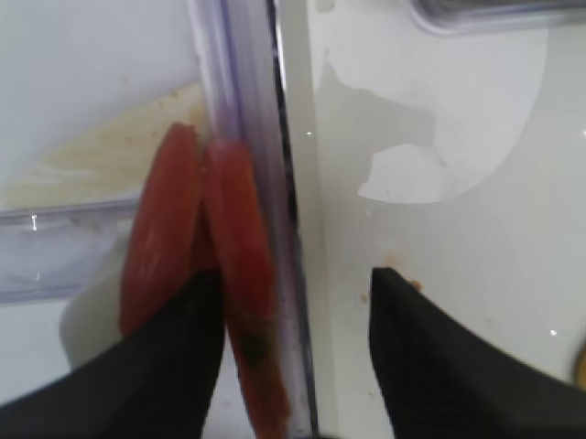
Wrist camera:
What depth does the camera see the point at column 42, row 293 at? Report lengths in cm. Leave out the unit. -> 16.1
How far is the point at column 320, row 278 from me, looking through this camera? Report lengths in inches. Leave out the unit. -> 6.3
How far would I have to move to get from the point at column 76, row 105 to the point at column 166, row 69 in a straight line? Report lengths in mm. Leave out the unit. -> 30
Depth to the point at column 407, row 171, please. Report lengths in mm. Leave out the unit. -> 145
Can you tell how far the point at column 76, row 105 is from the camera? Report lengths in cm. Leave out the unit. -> 13.5
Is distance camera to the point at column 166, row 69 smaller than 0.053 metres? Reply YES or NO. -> NO.
